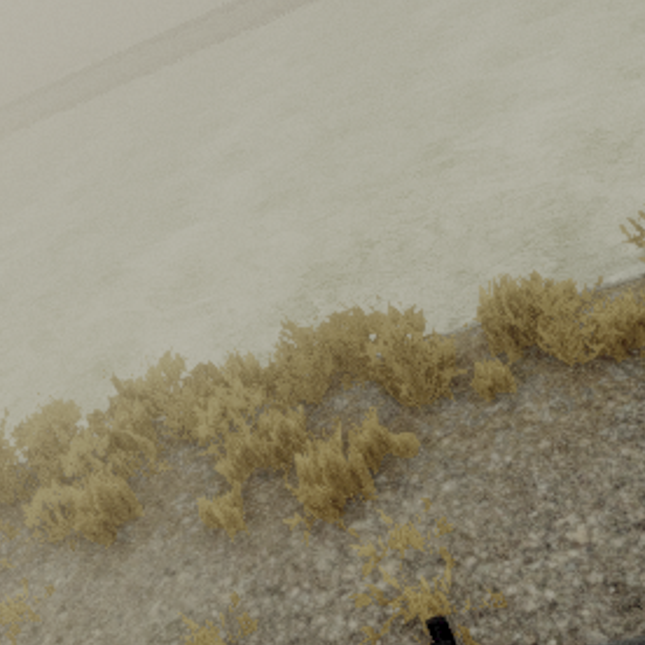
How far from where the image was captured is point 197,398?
5901mm

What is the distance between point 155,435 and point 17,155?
24.9 metres

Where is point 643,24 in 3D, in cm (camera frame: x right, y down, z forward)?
(508, -490, 1305)

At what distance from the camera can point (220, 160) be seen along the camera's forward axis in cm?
1556

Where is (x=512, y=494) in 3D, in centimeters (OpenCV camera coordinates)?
(104, 97, 459)

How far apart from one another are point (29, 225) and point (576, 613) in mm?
15878

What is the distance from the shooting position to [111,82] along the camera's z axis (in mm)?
30805

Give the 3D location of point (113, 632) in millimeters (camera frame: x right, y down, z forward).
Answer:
(-1325, 1921, 4588)

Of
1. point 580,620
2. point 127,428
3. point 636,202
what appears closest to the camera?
point 580,620

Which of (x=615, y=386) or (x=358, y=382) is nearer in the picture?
(x=615, y=386)

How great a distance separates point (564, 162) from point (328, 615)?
698 centimetres

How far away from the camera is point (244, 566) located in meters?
4.73

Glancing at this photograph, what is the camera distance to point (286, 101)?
18.1 metres

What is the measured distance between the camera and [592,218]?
26.6 feet

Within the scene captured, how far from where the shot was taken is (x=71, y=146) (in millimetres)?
25072

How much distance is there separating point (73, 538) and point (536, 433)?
3345mm

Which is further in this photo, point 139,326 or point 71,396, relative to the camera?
point 139,326

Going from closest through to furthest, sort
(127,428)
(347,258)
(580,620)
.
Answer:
(580,620) < (127,428) < (347,258)

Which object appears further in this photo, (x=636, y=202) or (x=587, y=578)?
(x=636, y=202)

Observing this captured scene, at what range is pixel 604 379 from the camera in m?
5.17

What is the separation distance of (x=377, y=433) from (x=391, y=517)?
605 mm

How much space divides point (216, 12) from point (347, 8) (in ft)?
21.5

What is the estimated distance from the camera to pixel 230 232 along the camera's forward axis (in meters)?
11.6
